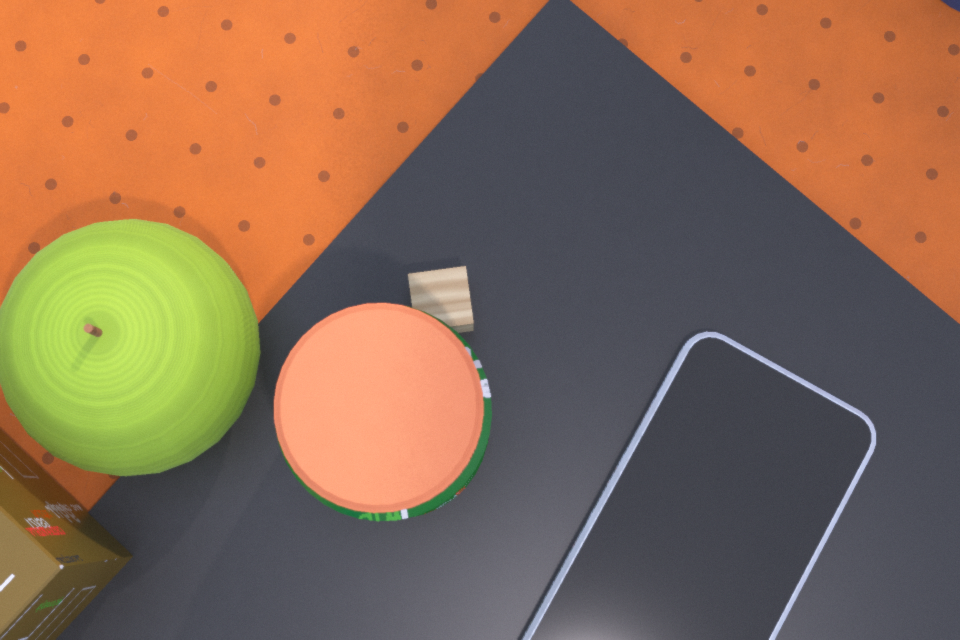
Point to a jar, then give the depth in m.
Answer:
(383, 412), 0.359 m

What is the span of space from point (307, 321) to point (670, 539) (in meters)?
0.14

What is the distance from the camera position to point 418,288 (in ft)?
1.46

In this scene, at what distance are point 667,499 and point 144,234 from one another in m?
0.18

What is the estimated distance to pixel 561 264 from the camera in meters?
0.47

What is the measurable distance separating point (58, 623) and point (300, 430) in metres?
0.13

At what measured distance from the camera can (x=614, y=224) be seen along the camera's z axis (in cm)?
46.7

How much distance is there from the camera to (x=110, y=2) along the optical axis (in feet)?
1.57

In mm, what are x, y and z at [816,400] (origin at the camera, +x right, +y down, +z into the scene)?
(111, 26, 451)

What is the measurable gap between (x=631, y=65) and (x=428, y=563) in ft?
0.60

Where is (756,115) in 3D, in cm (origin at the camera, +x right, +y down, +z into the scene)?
(9.6, -7.1, 47.5)

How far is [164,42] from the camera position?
0.48m

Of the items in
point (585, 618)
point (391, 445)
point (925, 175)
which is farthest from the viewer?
point (925, 175)

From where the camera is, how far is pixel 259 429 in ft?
1.50

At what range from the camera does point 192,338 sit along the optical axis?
395 millimetres

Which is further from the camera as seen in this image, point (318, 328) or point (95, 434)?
point (95, 434)

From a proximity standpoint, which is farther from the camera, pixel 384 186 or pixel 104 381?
pixel 384 186

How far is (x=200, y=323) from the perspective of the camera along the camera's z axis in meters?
0.40
